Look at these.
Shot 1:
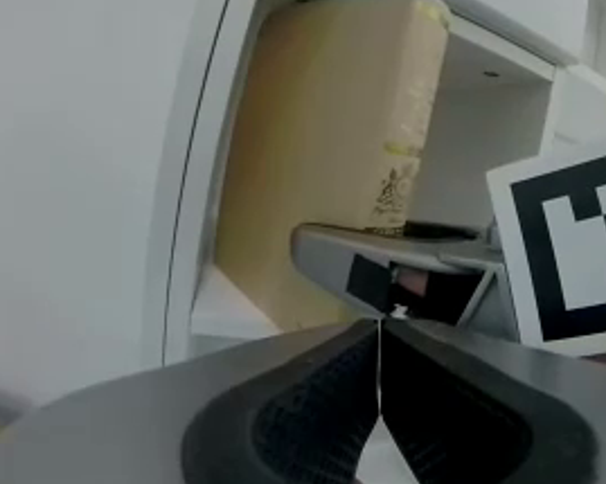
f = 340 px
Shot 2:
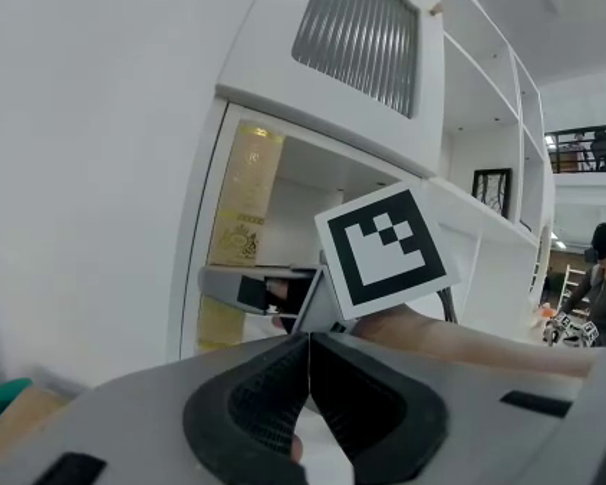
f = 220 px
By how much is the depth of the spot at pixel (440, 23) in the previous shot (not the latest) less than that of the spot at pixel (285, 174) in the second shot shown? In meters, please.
0.25 metres
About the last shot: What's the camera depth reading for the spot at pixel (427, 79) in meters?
0.24 metres
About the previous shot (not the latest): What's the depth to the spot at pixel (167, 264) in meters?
0.22 metres
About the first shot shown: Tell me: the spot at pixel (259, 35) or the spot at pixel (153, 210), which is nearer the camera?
The spot at pixel (153, 210)
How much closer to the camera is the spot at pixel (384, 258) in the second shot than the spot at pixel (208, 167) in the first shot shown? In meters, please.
0.09 metres
